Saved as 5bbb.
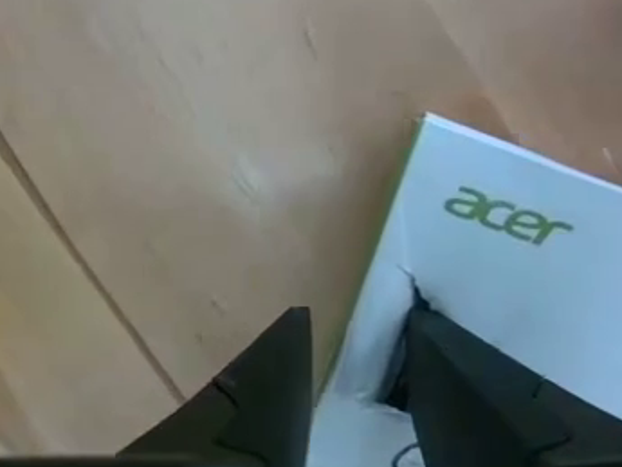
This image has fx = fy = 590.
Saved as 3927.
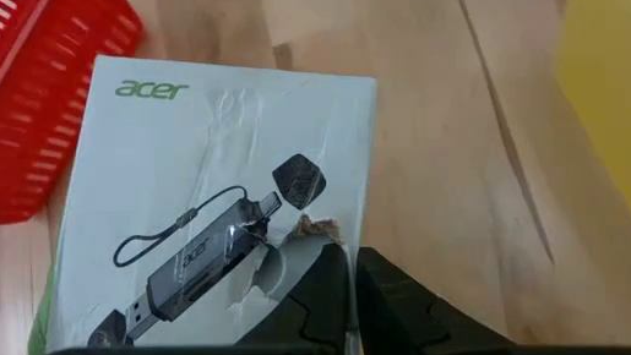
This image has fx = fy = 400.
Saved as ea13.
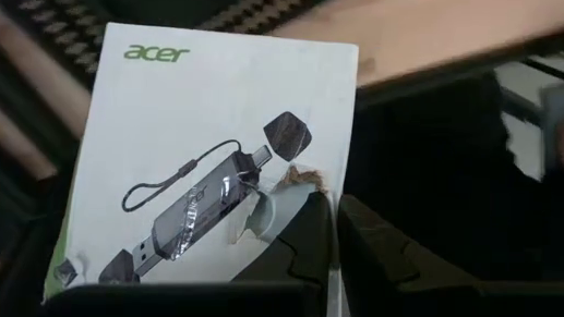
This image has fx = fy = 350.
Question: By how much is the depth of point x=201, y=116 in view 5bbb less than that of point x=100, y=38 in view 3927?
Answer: 7.6cm.

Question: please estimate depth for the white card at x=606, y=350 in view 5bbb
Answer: 10.5cm.

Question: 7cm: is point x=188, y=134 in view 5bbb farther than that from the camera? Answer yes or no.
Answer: Yes.

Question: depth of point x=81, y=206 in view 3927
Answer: 10.5cm.

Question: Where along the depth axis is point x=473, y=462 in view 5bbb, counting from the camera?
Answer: 7.4cm.

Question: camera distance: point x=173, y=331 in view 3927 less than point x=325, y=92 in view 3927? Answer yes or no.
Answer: Yes.

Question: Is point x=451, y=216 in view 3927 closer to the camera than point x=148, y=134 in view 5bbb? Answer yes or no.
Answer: No.

